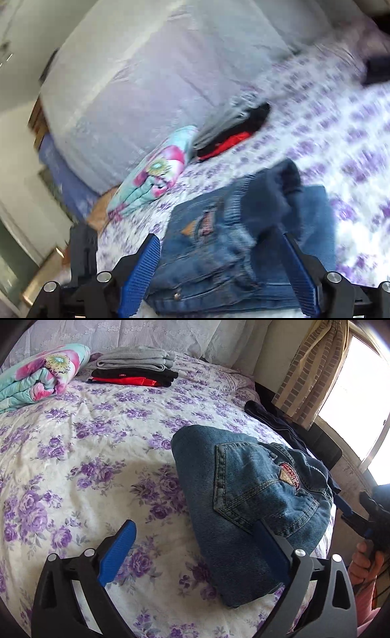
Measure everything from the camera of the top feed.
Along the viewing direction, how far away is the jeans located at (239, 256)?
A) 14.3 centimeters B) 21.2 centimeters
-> A
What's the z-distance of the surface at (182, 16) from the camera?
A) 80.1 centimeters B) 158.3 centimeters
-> A
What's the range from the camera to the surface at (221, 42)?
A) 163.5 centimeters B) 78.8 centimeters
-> B
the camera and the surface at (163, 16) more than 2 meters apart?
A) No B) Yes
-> A
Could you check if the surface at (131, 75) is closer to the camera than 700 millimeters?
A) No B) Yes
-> A
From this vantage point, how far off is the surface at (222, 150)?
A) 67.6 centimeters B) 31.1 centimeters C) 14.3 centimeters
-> A
